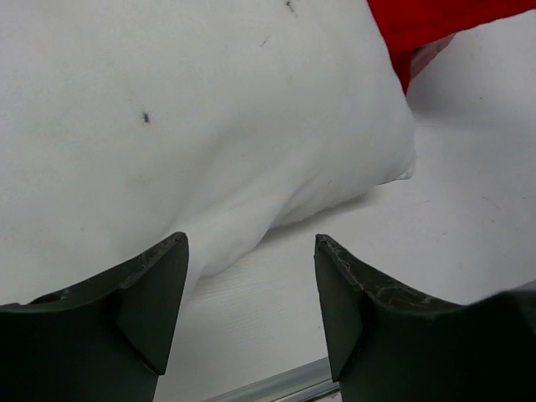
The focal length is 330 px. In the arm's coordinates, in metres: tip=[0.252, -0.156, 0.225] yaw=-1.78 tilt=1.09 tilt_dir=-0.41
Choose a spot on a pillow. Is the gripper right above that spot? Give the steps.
Pillow: at (193, 117)
Going straight down, the gripper lands at: (220, 245)
Gap right in the picture ≈ -0.025 m
Gap up in the picture ≈ 0.068 m
Picture right, in the arm's axes = (cos(yaw), sin(yaw)) = (cos(-1.78), sin(-1.78)) = (-0.208, -0.978)
Picture up, in the arm's axes = (-sin(yaw), cos(yaw)) = (0.978, -0.208)
Move = gap right × picture right + gap up × picture up = -0.025 × (-0.208, -0.978) + 0.068 × (0.978, -0.208) = (0.072, 0.010) m
New position = tip + move = (0.252, -0.156) + (0.072, 0.010) = (0.324, -0.146) m
Length of the move = √(0.072² + 0.010²) = 0.073 m
Lined up (within 0.02 m)? 0.073 ≥ 0.02, so no
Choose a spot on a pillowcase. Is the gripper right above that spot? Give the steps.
Pillowcase: at (435, 21)
Going straight down, the gripper lands at: (220, 245)
Gap right in the picture ≈ 0.214 m
Gap up in the picture ≈ 0.226 m
Picture right, in the arm's axes = (cos(yaw), sin(yaw)) = (cos(-1.78), sin(-1.78)) = (-0.208, -0.978)
Picture up, in the arm's axes = (-sin(yaw), cos(yaw)) = (0.978, -0.208)
Move = gap right × picture right + gap up × picture up = 0.214 × (-0.208, -0.978) + 0.226 × (0.978, -0.208) = (0.177, -0.256) m
New position = tip + move = (0.252, -0.156) + (0.177, -0.256) = (0.429, -0.412) m
Length of the move = √(0.177² + (-0.256)²) = 0.311 m
Lined up (within 0.02 m)? 0.311 ≥ 0.02, so no
